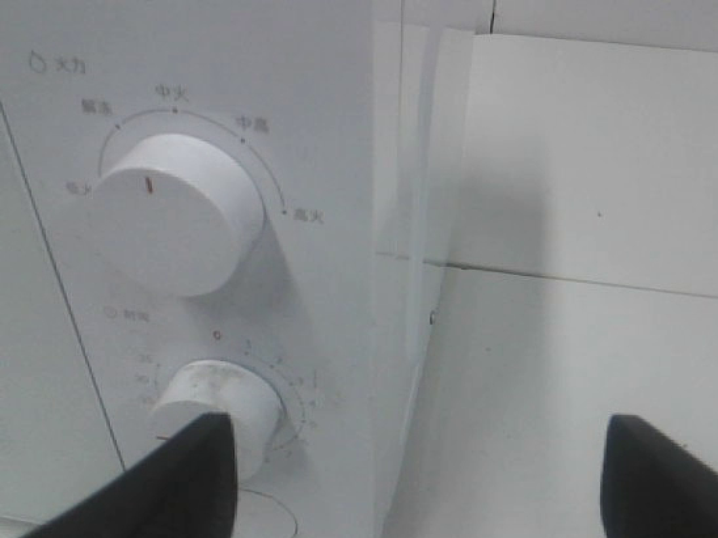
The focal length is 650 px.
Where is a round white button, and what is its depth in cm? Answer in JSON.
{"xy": [176, 212], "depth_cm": 15.1}
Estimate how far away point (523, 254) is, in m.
0.484
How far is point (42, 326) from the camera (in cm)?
20.5
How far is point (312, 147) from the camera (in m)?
0.154
